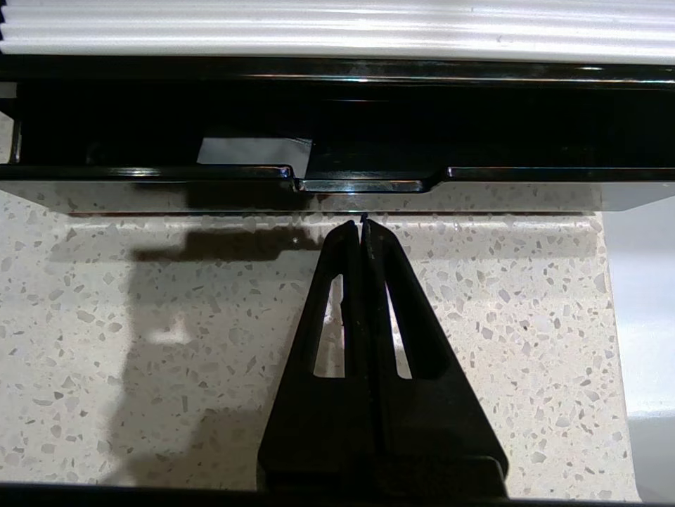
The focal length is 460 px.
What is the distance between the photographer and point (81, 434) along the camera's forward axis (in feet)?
0.566

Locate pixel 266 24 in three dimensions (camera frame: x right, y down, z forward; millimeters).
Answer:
(-21, -66, 132)

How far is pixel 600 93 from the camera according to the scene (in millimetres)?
138

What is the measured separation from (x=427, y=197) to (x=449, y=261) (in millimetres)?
53

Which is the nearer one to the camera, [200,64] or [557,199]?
[200,64]

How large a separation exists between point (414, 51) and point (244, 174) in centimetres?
6.1

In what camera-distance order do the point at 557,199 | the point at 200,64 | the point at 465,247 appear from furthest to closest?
the point at 465,247, the point at 557,199, the point at 200,64

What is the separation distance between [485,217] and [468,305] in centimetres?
3.9

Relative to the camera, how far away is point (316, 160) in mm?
176

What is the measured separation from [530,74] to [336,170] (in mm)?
74

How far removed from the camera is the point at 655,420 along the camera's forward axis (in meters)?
0.311

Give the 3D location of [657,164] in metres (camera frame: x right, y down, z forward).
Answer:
(0.106, -0.029, 0.154)

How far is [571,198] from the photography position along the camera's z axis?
16.2cm

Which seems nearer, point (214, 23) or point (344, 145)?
point (214, 23)

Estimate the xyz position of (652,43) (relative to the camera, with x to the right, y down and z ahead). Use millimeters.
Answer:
(94, -63, 139)

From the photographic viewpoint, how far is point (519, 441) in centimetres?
18.9

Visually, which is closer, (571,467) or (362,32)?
(362,32)

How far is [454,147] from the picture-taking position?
0.181m

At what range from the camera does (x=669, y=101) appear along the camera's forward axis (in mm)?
142

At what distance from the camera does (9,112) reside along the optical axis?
13.7 centimetres

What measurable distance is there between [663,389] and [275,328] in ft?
0.965

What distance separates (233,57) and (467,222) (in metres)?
0.121

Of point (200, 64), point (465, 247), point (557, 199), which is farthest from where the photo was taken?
point (465, 247)
